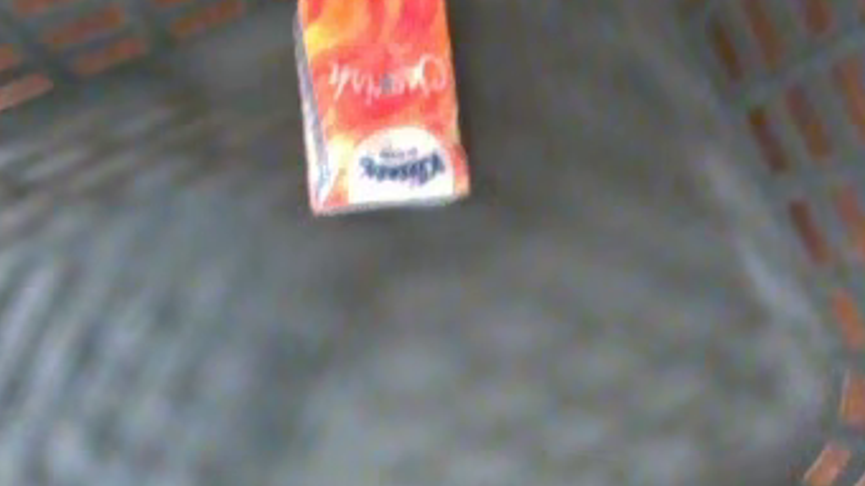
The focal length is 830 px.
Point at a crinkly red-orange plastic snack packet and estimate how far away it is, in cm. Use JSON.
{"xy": [387, 159], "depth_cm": 27.3}
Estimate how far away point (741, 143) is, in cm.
30.1
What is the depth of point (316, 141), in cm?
28.4
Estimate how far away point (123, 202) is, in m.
0.301
